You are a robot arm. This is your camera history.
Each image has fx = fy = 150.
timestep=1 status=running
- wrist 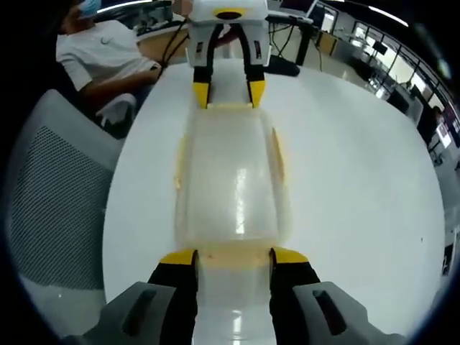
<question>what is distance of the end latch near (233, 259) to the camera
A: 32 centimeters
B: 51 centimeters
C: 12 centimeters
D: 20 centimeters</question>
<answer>C</answer>
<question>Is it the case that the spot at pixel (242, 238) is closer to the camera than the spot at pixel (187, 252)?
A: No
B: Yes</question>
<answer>A</answer>
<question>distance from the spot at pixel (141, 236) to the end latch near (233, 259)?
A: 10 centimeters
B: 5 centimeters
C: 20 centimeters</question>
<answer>A</answer>
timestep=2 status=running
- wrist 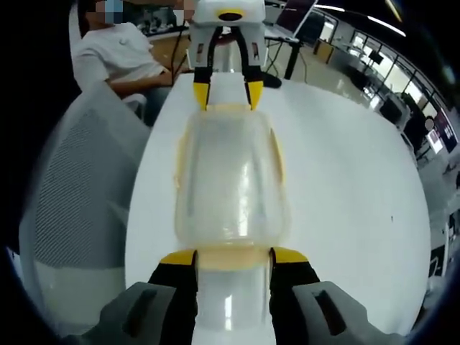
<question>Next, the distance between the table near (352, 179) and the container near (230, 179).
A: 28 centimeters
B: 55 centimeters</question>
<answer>A</answer>
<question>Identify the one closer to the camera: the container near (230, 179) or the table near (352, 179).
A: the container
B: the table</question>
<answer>A</answer>
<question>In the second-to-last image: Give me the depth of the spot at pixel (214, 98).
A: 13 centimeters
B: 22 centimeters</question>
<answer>B</answer>
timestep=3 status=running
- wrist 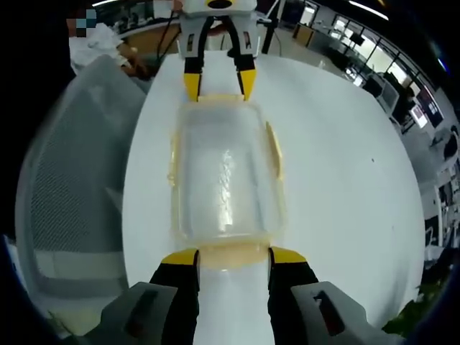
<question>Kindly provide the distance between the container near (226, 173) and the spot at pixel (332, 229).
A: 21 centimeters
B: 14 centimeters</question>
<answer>A</answer>
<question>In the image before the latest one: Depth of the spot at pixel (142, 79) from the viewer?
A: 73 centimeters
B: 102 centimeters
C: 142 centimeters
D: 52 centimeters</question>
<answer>D</answer>
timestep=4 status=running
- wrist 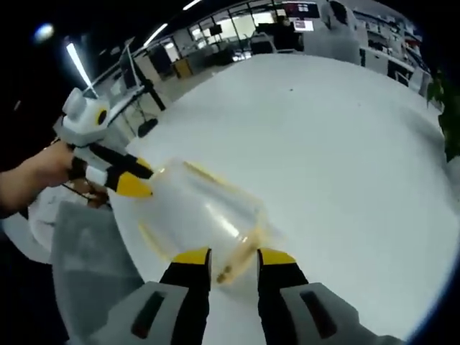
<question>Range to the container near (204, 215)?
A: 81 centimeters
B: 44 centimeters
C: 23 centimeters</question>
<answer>C</answer>
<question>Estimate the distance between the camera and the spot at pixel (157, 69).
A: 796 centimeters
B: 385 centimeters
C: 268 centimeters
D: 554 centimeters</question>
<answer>B</answer>
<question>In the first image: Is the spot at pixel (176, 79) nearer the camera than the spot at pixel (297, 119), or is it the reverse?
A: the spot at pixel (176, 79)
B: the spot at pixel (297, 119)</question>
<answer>B</answer>
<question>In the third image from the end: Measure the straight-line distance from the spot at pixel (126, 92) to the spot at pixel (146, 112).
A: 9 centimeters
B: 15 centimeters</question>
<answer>B</answer>
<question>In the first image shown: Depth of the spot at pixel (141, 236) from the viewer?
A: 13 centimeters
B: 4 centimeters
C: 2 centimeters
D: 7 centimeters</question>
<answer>A</answer>
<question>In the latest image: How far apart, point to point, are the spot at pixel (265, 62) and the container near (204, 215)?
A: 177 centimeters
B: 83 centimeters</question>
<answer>B</answer>
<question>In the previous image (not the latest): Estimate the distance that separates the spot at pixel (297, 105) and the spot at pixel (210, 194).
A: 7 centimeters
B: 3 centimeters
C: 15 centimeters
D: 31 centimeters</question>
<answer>D</answer>
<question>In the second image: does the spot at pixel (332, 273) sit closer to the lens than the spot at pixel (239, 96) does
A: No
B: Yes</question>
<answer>B</answer>
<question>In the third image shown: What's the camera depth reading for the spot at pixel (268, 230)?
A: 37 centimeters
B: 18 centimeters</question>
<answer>B</answer>
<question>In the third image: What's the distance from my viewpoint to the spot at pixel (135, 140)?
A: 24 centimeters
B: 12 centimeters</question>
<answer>A</answer>
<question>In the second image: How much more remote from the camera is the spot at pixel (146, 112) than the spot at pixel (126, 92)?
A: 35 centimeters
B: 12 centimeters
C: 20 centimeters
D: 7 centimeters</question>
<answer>B</answer>
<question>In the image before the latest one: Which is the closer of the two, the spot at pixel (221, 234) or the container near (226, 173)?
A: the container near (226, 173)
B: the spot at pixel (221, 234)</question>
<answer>B</answer>
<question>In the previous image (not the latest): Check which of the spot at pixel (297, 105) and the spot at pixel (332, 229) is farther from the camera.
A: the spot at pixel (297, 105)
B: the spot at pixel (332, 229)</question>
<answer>A</answer>
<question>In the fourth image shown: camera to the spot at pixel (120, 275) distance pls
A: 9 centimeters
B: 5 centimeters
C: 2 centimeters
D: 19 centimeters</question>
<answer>D</answer>
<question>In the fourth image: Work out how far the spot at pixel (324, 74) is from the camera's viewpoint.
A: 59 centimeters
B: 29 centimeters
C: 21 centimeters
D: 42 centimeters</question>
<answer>D</answer>
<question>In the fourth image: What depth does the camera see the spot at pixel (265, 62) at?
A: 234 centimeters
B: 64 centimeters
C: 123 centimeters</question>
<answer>B</answer>
